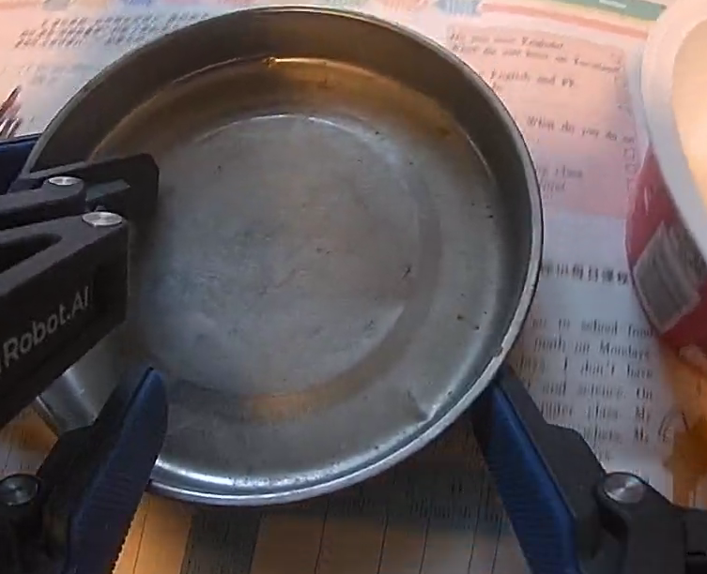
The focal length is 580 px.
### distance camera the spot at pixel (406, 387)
4.9 in

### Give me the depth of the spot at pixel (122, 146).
5.8 in

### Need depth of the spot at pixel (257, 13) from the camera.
5.7 in

